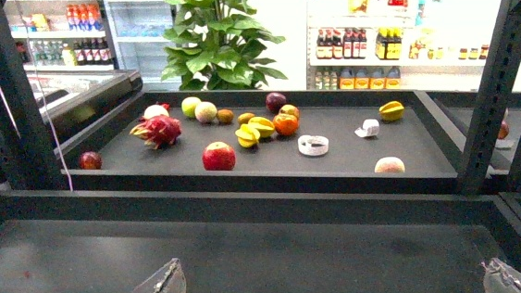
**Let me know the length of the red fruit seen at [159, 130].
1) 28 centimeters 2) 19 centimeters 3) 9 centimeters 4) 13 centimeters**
4

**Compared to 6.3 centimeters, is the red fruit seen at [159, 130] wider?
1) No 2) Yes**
2

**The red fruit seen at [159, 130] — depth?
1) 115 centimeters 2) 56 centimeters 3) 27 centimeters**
1

